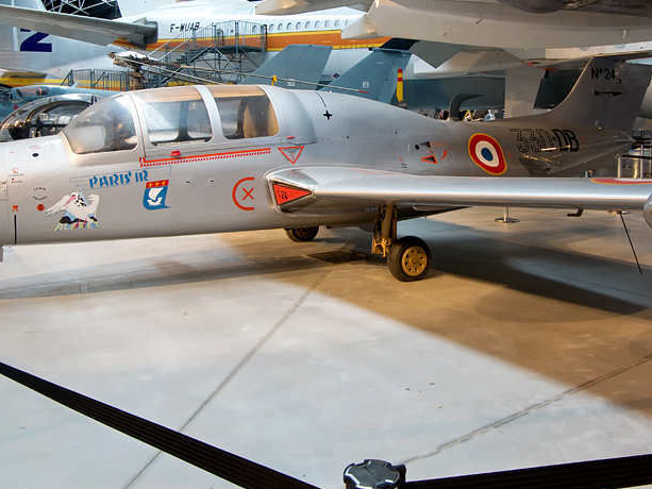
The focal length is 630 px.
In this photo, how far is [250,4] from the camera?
101 ft

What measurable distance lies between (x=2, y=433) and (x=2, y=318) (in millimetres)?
2215

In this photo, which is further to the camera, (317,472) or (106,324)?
(106,324)

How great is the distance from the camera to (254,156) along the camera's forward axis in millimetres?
6577

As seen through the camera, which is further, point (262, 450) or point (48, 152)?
point (48, 152)

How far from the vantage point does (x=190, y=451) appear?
1.59 meters

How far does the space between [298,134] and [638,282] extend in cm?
395

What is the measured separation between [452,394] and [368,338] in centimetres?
114

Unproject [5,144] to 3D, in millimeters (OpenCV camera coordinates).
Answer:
(-2931, -941, 5993)

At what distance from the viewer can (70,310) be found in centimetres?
579

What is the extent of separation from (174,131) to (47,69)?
1111 inches

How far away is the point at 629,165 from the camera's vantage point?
55.9ft

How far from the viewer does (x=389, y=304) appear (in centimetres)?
581

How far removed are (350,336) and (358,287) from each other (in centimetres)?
146

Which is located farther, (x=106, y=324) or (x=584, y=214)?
(x=584, y=214)

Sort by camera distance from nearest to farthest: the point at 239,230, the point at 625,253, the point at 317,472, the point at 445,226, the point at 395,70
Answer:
the point at 317,472
the point at 239,230
the point at 625,253
the point at 445,226
the point at 395,70

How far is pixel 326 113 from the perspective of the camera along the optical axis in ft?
23.3

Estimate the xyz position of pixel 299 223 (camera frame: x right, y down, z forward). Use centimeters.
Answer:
(-27, -24, 690)

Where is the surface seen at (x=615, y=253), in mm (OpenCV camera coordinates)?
(3705, 114, 7766)

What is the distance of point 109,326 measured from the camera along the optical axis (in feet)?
17.5

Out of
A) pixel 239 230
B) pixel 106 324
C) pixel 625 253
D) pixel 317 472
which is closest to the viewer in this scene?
pixel 317 472

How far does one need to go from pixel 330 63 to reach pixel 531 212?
11608mm

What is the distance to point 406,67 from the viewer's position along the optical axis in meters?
16.3
